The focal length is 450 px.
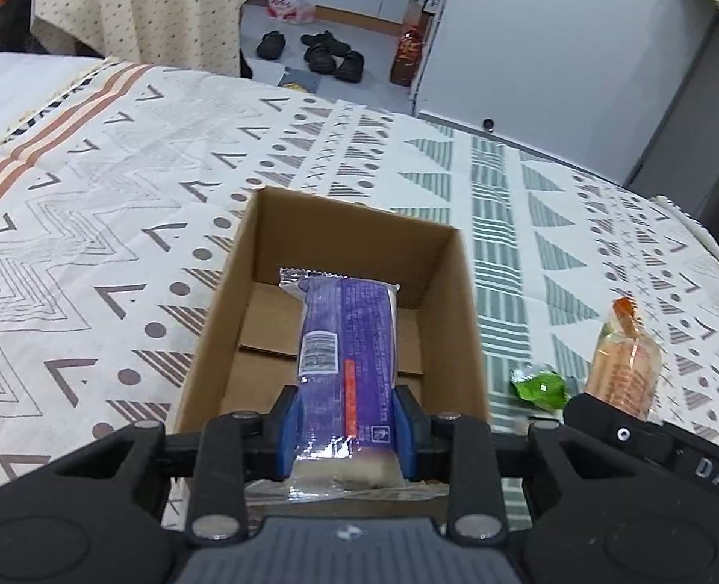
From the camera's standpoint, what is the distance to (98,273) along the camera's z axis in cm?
33.9

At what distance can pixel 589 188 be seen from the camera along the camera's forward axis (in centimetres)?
62.7

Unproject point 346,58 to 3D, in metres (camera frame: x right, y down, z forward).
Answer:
(-0.051, -0.997, 1.737)

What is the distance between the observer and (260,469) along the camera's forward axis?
9.7 centimetres

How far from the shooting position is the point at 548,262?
1.586 feet

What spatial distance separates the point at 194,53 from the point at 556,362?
836 mm

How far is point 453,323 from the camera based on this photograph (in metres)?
0.290

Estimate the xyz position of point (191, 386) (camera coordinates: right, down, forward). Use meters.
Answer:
(-0.079, 0.045, 0.198)

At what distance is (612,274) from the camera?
0.492 meters

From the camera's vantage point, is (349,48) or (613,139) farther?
(349,48)

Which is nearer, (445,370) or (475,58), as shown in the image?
(445,370)

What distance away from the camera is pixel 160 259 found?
14.35 inches

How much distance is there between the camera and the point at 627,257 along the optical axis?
1.735ft

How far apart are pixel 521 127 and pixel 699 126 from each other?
27.19 inches

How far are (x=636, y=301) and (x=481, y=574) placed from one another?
53.5 cm

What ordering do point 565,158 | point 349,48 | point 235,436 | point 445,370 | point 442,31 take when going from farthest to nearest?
point 349,48 → point 565,158 → point 442,31 → point 445,370 → point 235,436

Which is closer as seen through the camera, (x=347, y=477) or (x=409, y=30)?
(x=347, y=477)

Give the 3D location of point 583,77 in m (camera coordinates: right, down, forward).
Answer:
(0.809, -0.763, 1.330)

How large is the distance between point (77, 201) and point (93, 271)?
0.382 ft

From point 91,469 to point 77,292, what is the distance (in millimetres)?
307

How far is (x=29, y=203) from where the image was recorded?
1.251ft

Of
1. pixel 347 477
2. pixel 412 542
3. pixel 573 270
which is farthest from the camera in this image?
pixel 573 270

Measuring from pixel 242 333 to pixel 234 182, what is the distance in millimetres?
214
